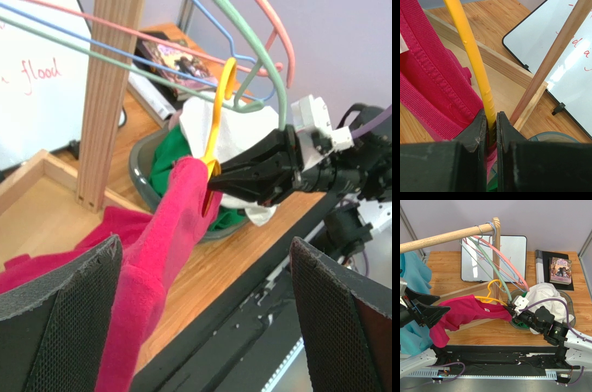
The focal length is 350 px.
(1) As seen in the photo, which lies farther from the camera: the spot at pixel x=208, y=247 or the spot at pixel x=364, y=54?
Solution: the spot at pixel x=364, y=54
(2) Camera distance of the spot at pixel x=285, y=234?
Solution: roughly 766 mm
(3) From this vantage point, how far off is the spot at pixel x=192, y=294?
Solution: roughly 626 mm
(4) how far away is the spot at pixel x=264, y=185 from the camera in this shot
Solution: roughly 429 mm
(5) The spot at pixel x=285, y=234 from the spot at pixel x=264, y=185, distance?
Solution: roughly 369 mm
